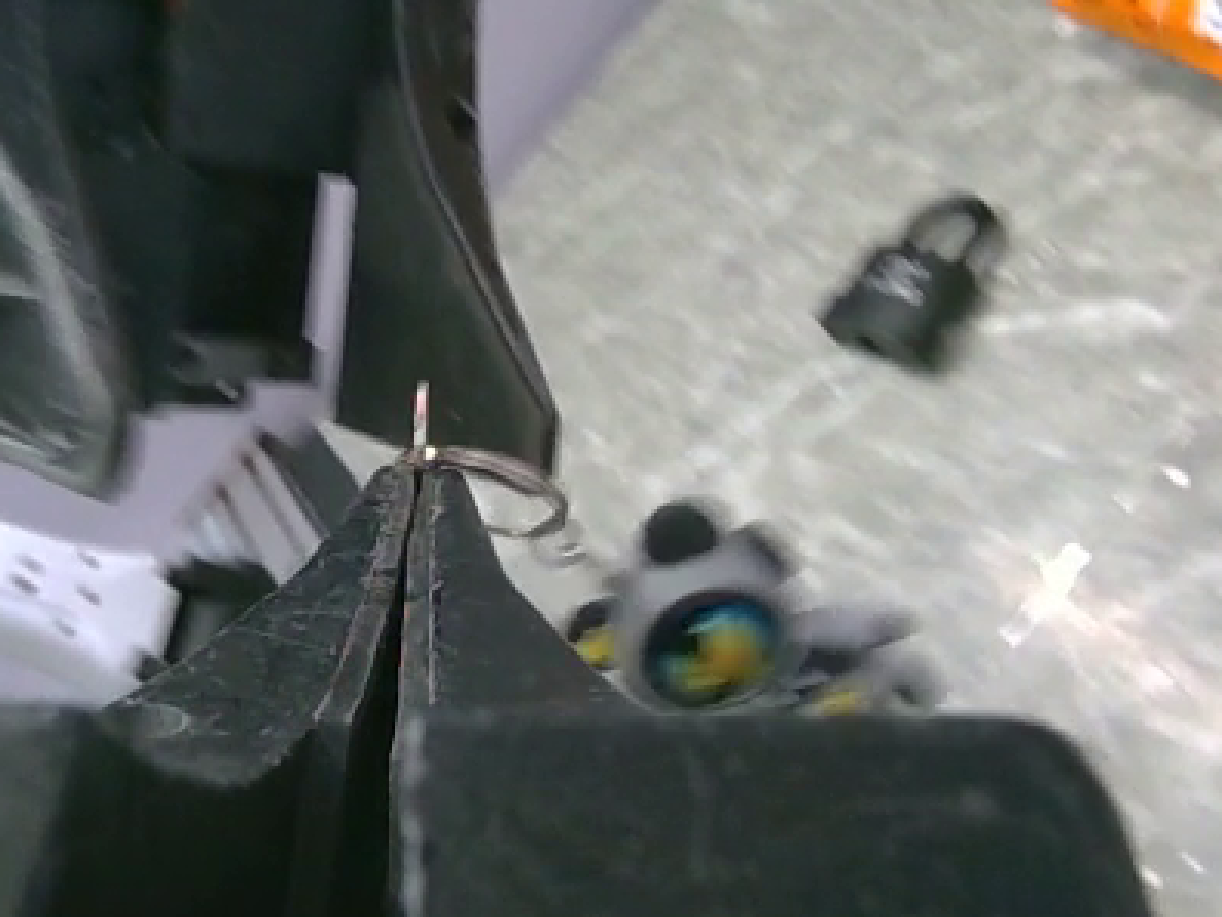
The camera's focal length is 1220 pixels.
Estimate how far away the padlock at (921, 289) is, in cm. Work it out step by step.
True size: about 8.9 cm
Edge pixels: (870, 352), (989, 210)
Size in pixels = sqrt((989 - 870)^2 + (352 - 210)^2) = 185 px
Distance = focal length * true size / size in pixels = 1220 * 8.9 / 185 = 58.7 cm
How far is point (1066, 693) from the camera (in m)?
0.432
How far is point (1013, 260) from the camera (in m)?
0.546
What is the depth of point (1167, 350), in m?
0.475
